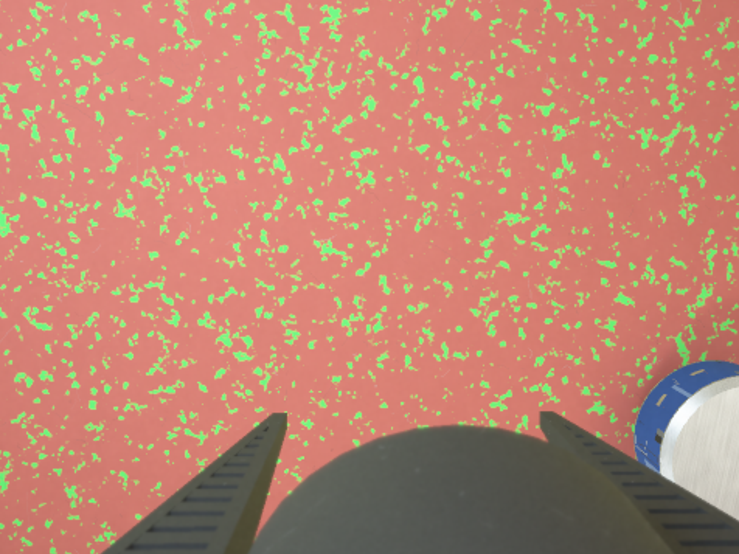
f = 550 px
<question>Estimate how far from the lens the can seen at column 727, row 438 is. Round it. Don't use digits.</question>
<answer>Twenty-eight centimetres.</answer>
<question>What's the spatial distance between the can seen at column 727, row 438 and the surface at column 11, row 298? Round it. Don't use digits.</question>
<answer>Thirty-eight centimetres.</answer>
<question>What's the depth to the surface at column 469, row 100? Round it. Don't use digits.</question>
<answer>Twenty-eight centimetres.</answer>
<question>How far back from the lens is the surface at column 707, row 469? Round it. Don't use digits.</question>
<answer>Twenty-eight centimetres.</answer>
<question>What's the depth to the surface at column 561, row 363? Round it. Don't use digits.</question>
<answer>Thirty-one centimetres.</answer>
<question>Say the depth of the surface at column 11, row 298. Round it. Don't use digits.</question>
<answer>Twenty-nine centimetres.</answer>
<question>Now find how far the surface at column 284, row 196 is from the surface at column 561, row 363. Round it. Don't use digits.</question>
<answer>Eighteen centimetres.</answer>
